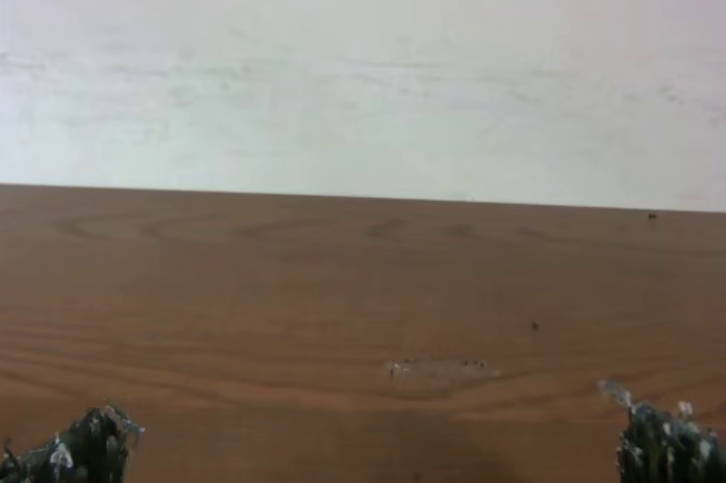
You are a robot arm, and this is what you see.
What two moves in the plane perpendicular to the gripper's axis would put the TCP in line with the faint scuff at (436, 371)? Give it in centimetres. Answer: right: 5.2 cm, down: 13.9 cm
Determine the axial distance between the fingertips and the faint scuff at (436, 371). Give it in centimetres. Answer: around 22.6 cm
